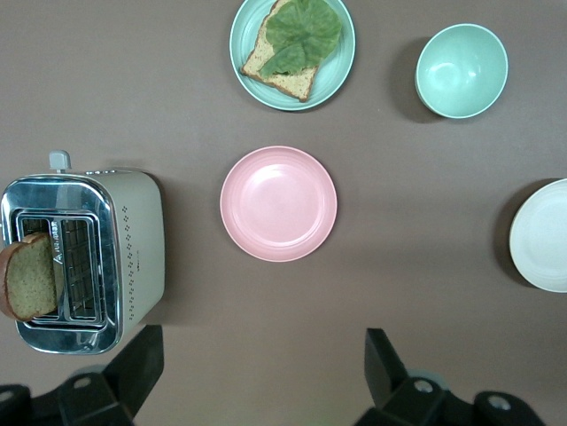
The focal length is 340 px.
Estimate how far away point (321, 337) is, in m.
0.645
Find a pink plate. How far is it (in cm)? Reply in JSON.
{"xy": [278, 195], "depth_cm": 60.3}
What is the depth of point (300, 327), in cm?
64.3
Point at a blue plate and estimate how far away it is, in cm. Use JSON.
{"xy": [333, 71], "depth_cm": 56.1}
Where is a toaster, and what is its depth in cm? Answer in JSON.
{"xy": [101, 216], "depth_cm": 44.1}
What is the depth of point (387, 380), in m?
0.115
